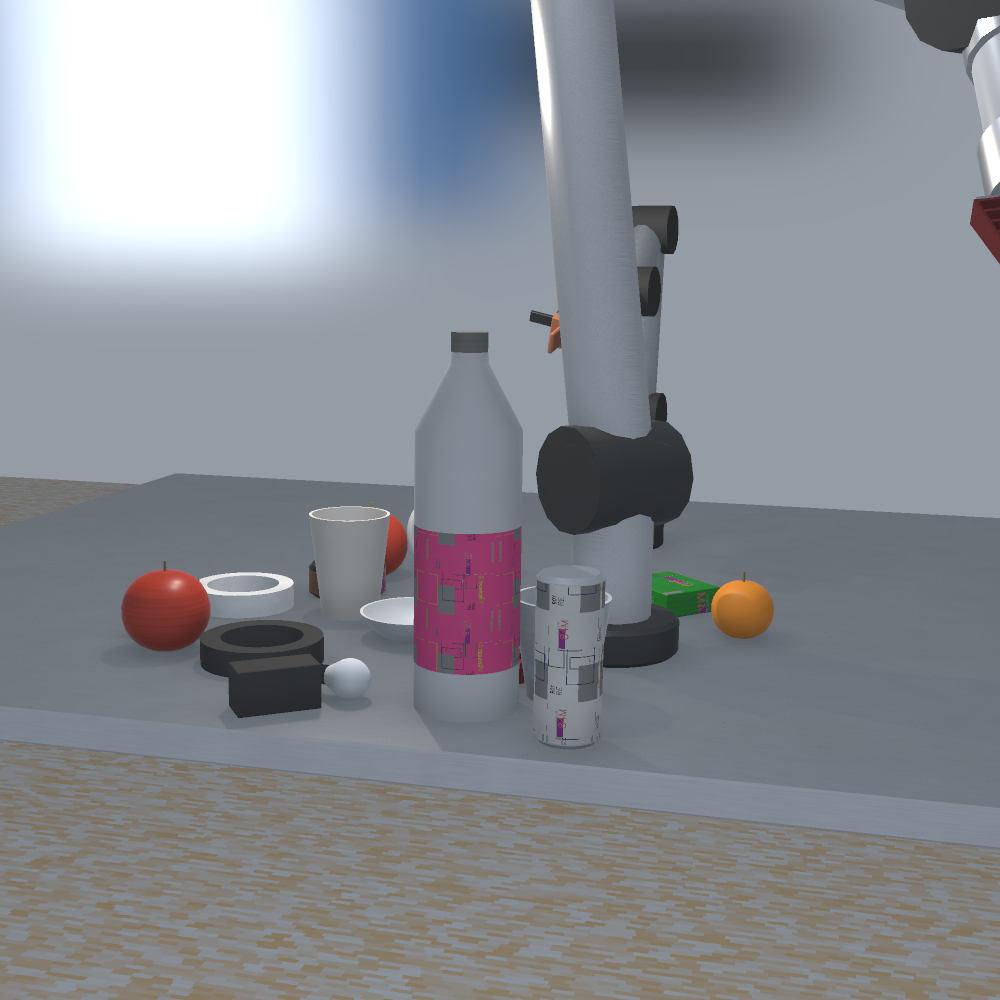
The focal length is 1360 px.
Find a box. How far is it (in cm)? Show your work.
Location: (274, 685)
Opposite edges: (229, 690), (320, 681)
Size in pixels = sqrt((320 - 229)^2 + (690 - 681)^2) = 91 px
Real size ≈ 7.4 cm
Depth = focal length * real size / size in pixels = 1360 * 7.4 / 91 = 110.6 cm
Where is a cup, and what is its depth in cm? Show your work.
Location: (349, 558)
Opposite edges: (315, 563), (383, 563)
Size in pixels = 383 - 315 = 68 px
Real size ≈ 6.9 cm
Depth = focal length * real size / size in pixels = 1360 * 6.9 / 68 = 138.0 cm
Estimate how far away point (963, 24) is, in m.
0.96
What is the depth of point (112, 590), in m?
1.51
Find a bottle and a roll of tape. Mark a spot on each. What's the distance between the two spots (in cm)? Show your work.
Bottle: pixel (467, 543), depth ≈ 106.9 cm
Roll of tape: pixel (258, 635), depth ≈ 128.8 cm
Offset in the image plane ≈ 22.4 cm
Depth offset = 128.8 - 106.9 = 21.9 cm
Distance = sqrt(offset in the image plane^2 + depth offset^2) = sqrt(22.4^2 + 21.9^2) = 31.3 cm
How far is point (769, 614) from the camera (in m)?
1.33
